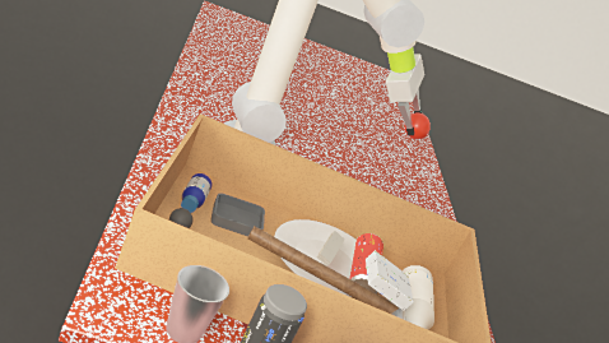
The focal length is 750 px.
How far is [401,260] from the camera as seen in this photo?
1.561 metres

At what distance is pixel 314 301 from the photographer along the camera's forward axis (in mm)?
1178

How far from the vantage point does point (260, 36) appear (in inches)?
94.17

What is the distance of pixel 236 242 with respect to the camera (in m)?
1.386

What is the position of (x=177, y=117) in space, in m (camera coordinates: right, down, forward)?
(-0.292, -0.123, 1.713)

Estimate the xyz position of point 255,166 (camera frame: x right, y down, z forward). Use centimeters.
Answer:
(-10.0, -1.1, 153.0)

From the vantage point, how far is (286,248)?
1.282 m

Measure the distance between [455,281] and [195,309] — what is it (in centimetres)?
61.3

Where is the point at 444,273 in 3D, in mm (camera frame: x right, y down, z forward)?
(289, 211, 1583)

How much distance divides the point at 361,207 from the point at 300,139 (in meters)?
0.380

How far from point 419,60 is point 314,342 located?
79.8 cm

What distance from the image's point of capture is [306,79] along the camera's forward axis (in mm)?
2224

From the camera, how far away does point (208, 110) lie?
180.6 cm

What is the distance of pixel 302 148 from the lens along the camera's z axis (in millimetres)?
1828

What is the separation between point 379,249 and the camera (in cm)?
141.5
